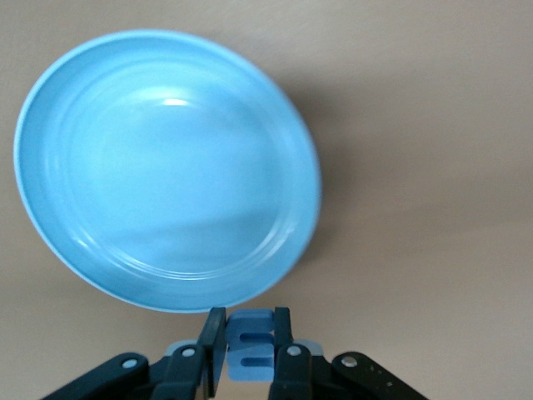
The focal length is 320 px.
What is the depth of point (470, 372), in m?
0.320
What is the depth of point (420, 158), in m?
0.231
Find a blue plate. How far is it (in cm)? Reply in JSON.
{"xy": [167, 172], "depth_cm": 22.7}
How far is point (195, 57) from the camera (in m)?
0.188
